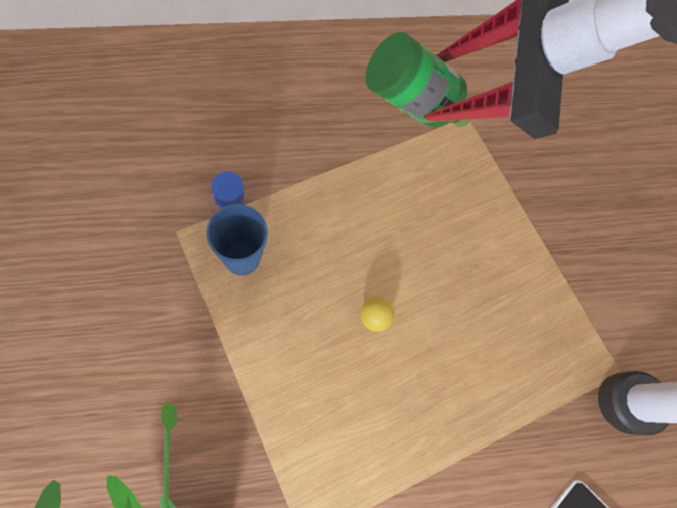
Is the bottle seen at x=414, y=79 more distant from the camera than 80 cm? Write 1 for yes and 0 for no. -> 0
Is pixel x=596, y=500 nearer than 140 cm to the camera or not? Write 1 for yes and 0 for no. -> 1
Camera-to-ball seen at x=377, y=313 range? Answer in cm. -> 62.9 cm
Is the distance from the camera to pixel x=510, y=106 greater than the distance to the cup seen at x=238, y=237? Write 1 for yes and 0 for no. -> 0
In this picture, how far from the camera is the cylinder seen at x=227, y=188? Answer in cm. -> 66.5 cm
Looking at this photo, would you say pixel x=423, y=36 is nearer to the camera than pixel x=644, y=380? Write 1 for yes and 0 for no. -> 0
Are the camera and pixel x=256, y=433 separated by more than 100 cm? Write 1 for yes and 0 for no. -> 0
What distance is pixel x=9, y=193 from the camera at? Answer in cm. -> 65.6 cm
